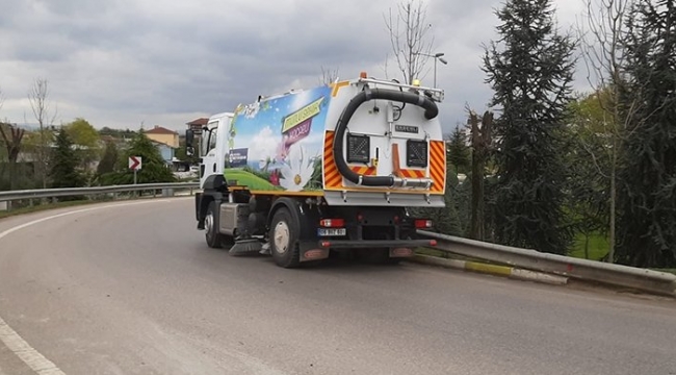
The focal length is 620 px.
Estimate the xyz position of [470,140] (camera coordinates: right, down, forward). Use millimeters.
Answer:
(3065, -1094, 14305)

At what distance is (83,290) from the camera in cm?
853

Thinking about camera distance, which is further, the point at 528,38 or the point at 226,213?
the point at 528,38

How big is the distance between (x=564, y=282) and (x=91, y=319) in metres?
6.44

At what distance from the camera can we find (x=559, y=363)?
536 centimetres

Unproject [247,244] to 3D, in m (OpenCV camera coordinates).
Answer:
(-1.79, 1.11, 12.16)

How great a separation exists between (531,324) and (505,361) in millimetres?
1480

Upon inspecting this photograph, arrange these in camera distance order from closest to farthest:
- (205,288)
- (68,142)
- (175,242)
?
(205,288), (175,242), (68,142)

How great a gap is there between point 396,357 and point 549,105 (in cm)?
1317

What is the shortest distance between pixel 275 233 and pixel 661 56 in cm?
825

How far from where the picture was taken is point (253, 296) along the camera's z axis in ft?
27.1

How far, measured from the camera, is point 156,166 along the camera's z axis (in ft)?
179

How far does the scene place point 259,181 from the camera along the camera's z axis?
39.0 ft

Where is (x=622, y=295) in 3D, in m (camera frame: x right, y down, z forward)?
(3.80, 1.44, 8.27)

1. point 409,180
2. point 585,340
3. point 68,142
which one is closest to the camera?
point 585,340

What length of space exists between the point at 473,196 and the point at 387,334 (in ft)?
25.0

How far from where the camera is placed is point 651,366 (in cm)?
529

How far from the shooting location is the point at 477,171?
43.2 feet

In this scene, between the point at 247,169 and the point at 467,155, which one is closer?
the point at 247,169

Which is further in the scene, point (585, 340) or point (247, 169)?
point (247, 169)

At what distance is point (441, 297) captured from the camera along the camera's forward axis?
8.19 metres

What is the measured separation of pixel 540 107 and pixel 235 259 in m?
9.67

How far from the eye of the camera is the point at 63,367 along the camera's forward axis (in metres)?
5.25
